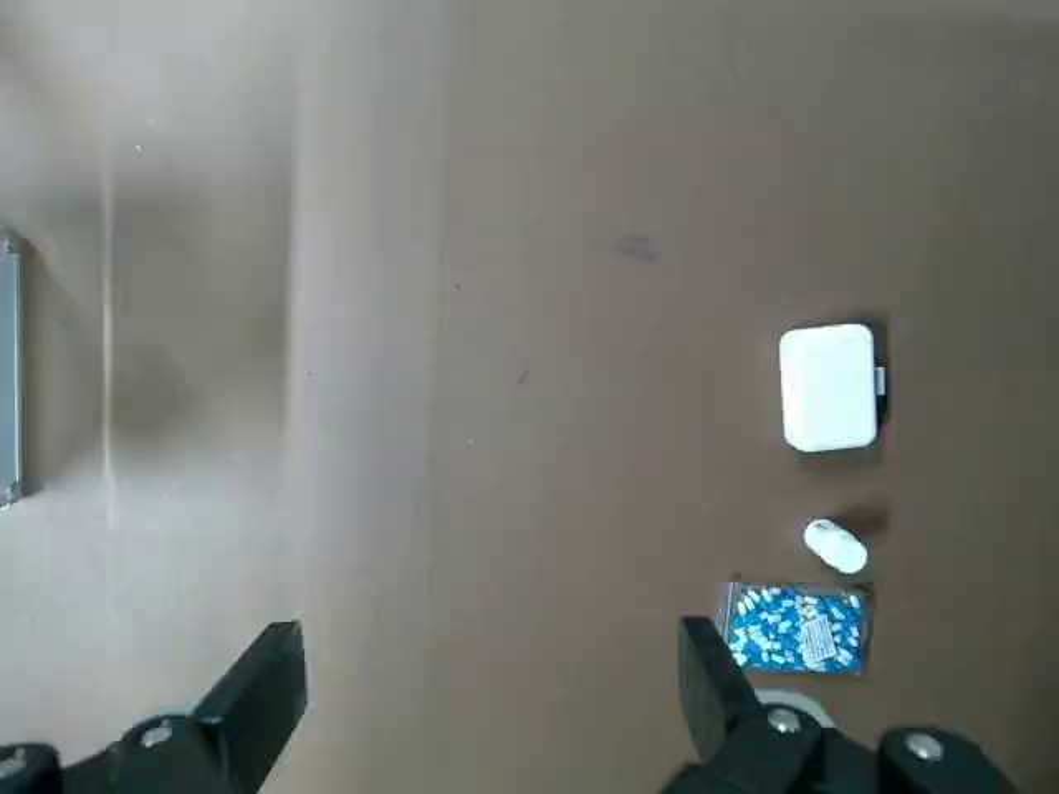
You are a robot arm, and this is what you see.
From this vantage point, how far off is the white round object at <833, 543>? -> Roughly 0.560 m from the viewpoint.
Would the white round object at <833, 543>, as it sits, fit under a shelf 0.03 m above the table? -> no
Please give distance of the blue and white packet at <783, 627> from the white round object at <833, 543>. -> About 0.104 m apart.
